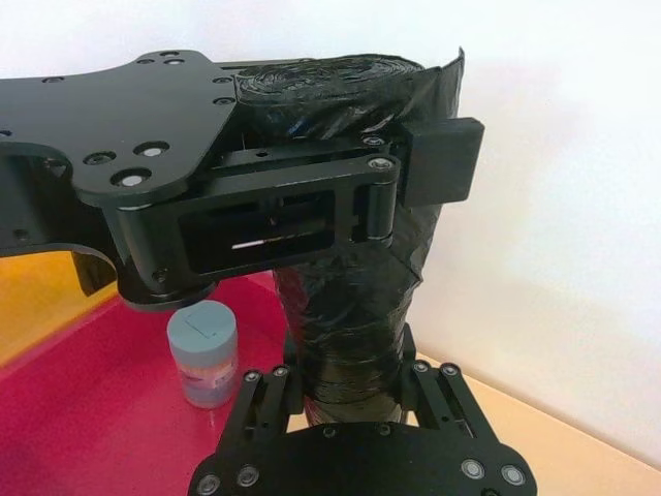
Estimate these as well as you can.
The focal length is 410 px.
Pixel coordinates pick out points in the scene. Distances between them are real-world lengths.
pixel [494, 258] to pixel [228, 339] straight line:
19 cm
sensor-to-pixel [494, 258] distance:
26 cm
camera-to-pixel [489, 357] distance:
30 cm
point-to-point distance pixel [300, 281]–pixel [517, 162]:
17 cm
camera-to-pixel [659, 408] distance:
25 cm
